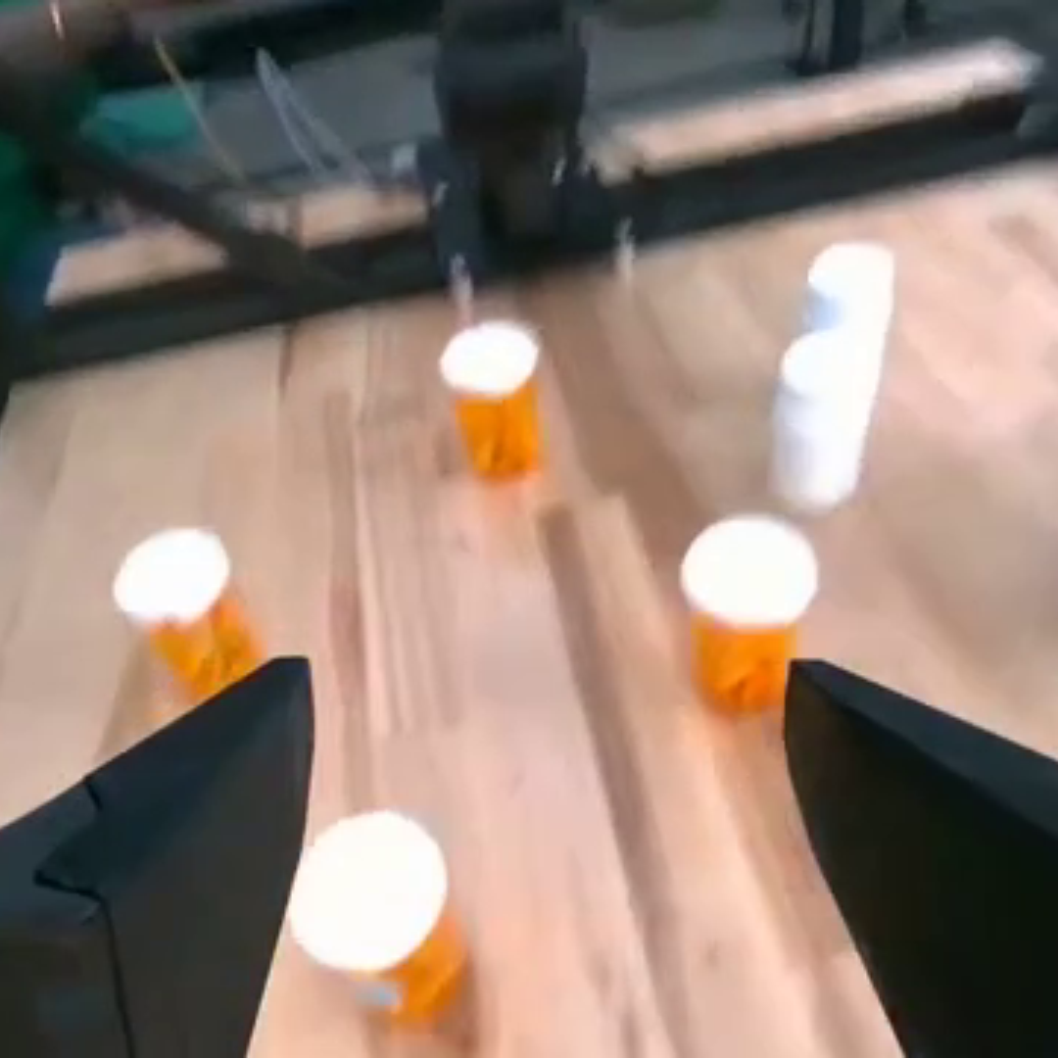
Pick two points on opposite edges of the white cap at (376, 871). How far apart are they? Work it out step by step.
True size ≈ 4.7 cm
Opposite edges: (343, 971), (396, 812)
Size in pixels = √((396 - 343)² + (971 - 812)²) = 168 px
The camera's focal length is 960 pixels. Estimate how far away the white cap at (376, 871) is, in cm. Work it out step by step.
Depth = focal length · true size / size in pixels = 960 · 4.7 / 168 = 26.9 cm
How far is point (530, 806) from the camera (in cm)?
35.9
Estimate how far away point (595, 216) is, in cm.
61.6
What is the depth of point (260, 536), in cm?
49.1
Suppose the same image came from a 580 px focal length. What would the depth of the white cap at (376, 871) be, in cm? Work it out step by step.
Depth = focal length · true size / size in pixels = 580 · 4.7 / 168 = 16.2 cm
